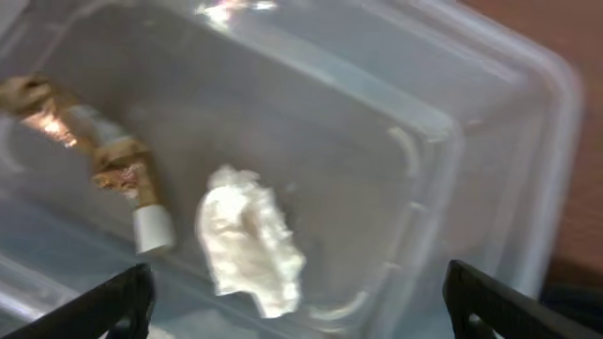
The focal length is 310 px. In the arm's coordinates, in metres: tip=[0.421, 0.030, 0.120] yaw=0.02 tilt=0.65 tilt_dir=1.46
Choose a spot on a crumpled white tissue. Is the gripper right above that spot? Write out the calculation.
Crumpled white tissue: pixel (250, 239)
Spot straight below the gripper: (288, 259)
Offset right in the image: about -0.020 m
Offset up in the image: about 0.008 m
Image right, in the arm's axes = (cos(yaw), sin(yaw)) = (cos(0.02), sin(0.02)) = (1.000, 0.020)
Image up, in the arm's axes = (-sin(yaw), cos(yaw)) = (-0.020, 1.000)
Move = offset right * image right + offset up * image up = -0.020 * (1.000, 0.020) + 0.008 * (-0.020, 1.000) = (-0.020, 0.008) m
New position = tip + move = (0.421, 0.030) + (-0.020, 0.008) = (0.401, 0.038) m
Length of the move = sqrt((-0.020)^2 + 0.008^2) = 0.022 m
Lined up (within 0.02 m)? 0.022 >= 0.02, so no
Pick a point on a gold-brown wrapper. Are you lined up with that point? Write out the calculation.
Gold-brown wrapper: pixel (85, 141)
Spot straight below the gripper: (288, 259)
Offset right in the image: about -0.123 m
Offset up in the image: about 0.065 m
Image right, in the arm's axes = (cos(yaw), sin(yaw)) = (cos(0.02), sin(0.02)) = (1.000, 0.020)
Image up, in the arm's axes = (-sin(yaw), cos(yaw)) = (-0.020, 1.000)
Move = offset right * image right + offset up * image up = -0.123 * (1.000, 0.020) + 0.065 * (-0.020, 1.000) = (-0.124, 0.063) m
New position = tip + move = (0.421, 0.030) + (-0.124, 0.063) = (0.297, 0.093) m
Length of the move = sqrt((-0.124)^2 + 0.063^2) = 0.139 m
Lined up (within 0.02 m)? 0.139 >= 0.02, so no
